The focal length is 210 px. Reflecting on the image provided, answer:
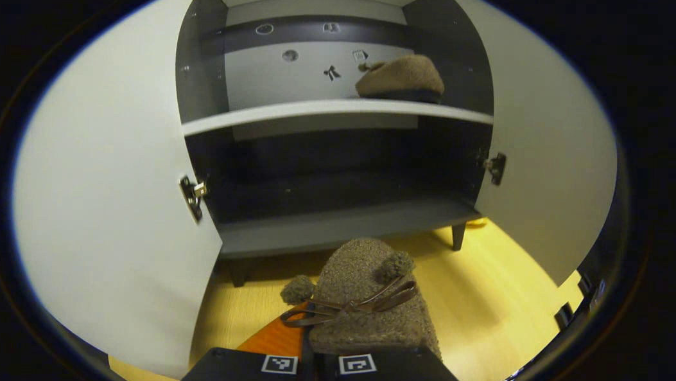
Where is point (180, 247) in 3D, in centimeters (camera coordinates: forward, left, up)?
(16.1, 16.5, -6.5)

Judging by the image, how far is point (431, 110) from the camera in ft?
0.756

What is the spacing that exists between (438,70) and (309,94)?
12.70 inches

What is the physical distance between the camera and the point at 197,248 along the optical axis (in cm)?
19.5

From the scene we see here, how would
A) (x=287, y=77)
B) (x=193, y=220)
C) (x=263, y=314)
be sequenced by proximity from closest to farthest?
(x=193, y=220)
(x=263, y=314)
(x=287, y=77)

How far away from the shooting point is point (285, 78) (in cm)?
41.4

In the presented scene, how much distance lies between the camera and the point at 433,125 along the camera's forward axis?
45.0 cm

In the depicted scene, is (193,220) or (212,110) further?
(212,110)

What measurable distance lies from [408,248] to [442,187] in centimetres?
17.5

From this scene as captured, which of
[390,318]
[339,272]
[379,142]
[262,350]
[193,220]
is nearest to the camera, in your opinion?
[262,350]

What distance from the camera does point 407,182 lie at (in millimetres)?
454

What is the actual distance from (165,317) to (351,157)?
1.746ft

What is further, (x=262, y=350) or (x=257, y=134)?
(x=257, y=134)

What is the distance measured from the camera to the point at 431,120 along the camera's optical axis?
0.456 metres

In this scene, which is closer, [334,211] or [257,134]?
[334,211]

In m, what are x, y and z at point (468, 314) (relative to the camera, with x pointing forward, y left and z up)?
(0.244, -0.241, -0.237)

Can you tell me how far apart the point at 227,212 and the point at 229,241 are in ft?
0.318

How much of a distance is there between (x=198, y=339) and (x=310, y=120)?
0.591m

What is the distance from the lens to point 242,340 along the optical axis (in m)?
0.217

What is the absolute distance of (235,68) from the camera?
0.368 m

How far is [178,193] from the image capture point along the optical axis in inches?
6.93

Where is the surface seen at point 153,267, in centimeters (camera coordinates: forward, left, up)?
(11.0, 15.7, -7.1)

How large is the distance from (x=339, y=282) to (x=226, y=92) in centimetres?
51.5
